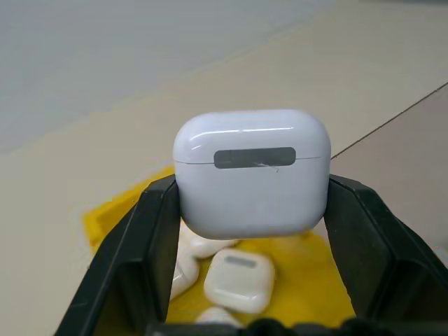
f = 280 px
Point to any case, then give the depth in centimeters.
column 252, row 171, 8.4cm
